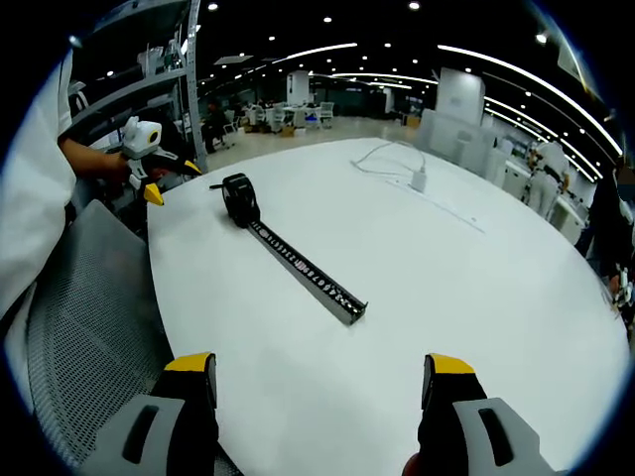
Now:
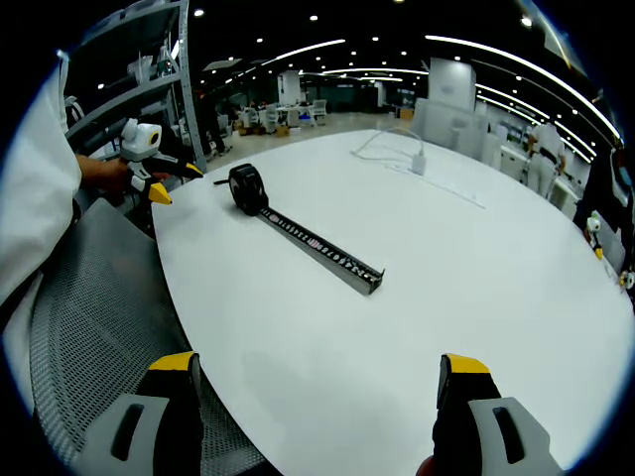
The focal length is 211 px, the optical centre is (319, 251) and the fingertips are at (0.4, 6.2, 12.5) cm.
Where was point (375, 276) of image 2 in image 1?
[358, 307]
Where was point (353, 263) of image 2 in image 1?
[338, 290]
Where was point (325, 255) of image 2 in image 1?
[311, 279]
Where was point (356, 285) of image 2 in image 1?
[338, 314]
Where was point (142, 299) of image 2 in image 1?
[132, 306]
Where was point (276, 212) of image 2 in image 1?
[266, 227]
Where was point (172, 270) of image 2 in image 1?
[161, 277]
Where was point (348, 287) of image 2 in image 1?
[330, 314]
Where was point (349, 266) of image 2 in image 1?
[333, 293]
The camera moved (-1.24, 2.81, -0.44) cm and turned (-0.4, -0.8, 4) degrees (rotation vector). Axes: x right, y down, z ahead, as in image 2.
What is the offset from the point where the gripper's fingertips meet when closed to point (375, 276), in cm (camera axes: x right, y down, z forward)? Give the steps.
Same point in image 1: (358, 307)
Lens distortion: small
Without the rotation = (358, 307) rotated by (0.4, 0.8, -4) degrees = (365, 303)
Parallax in y = 303 - 276 = 27 px
Pixels from centre = 303 - 251 = 52 px
Depth = (focal length * move down - pixels from centre * move ahead) / parallax = (211 * 2.81 - 52 * (-0.44)) / 27 = (592.91 - (-22.88)) / 27 = 615.79 / 27 = 22.8 cm
Right of the camera = (x - centre x) * depth / focal length = (375 - 319) * 22.8 / 211 = 6.1 cm
Down from the camera = (y - centre y) * depth / focal length = (276 - 251) * 22.8 / 211 = 2.7 cm
Offset = (right, down, depth) - fingertips = (6.1, 2.7, 22.8) - (0.4, 6.2, 12.5) = (5.7, -3.5, 10.3) cm
Between the fingers? no
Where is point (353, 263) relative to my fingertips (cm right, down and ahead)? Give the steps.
Same point in image 1: (338, 290)
Lens distortion: small
Without the rotation = (338, 290) rotated by (0.4, 0.8, -4) degrees = (344, 287)
Parallax in y = 287 - 263 = 24 px
Pixels from centre = 287 - 251 = 36 px
Depth = (focal length * move down - pixels from centre * move ahead) / parallax = (211 * 2.81 - 36 * (-0.44)) / 24 = (592.91 - (-15.84)) / 24 = 608.75 / 24 = 25.4 cm
Right of the camera = (x - centre x) * depth / focal length = (353 - 319) * 25.4 / 211 = 4.1 cm
Down from the camera = (y - centre y) * depth / focal length = (263 - 251) * 25.4 / 211 = 1.4 cm
Offset = (right, down, depth) - fingertips = (4.1, 1.4, 25.4) - (0.4, 6.2, 12.5) = (3.7, -4.8, 12.9) cm
Between the fingers? no
